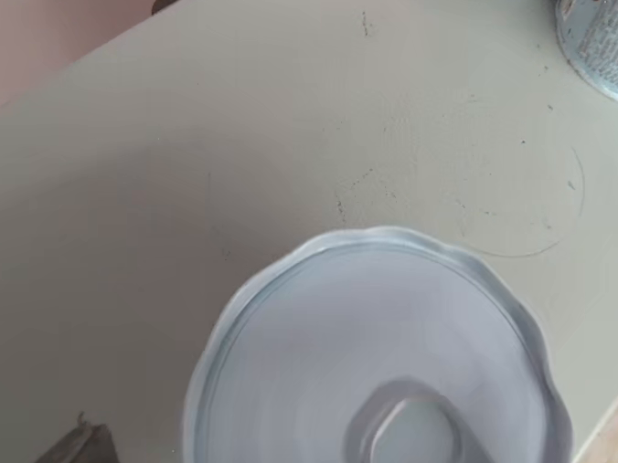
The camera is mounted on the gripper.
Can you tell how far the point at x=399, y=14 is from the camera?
9.5 inches

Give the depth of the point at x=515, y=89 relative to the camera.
8.9 inches

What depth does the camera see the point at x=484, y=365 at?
4.7 inches

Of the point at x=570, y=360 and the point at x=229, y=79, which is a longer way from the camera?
the point at x=229, y=79

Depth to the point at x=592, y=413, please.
7.2 inches

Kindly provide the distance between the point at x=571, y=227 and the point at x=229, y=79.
5.3 inches

